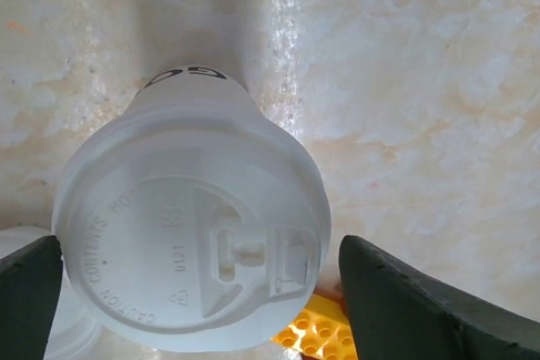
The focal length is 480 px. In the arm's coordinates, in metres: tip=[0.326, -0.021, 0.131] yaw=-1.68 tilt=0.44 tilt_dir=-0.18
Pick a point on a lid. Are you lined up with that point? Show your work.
Lid: pixel (191, 213)
Spot straight below the gripper: (200, 244)
Gap right in the image: about -0.003 m
Gap up in the image: about 0.015 m
Image right, in the arm's axes = (cos(yaw), sin(yaw)) = (cos(-1.68), sin(-1.68)) = (-0.109, -0.994)
Image up, in the arm's axes = (-sin(yaw), cos(yaw)) = (0.994, -0.109)
Move = gap right * image right + gap up * image up = -0.003 * (-0.109, -0.994) + 0.015 * (0.994, -0.109) = (0.015, 0.001) m
Target = tip + move = (0.326, -0.021) + (0.015, 0.001) = (0.341, -0.020) m
Distance to move = sqrt(0.015^2 + 0.001^2) = 0.015 m
Lined up (within 0.02 m)? 0.015 < 0.02, so yes
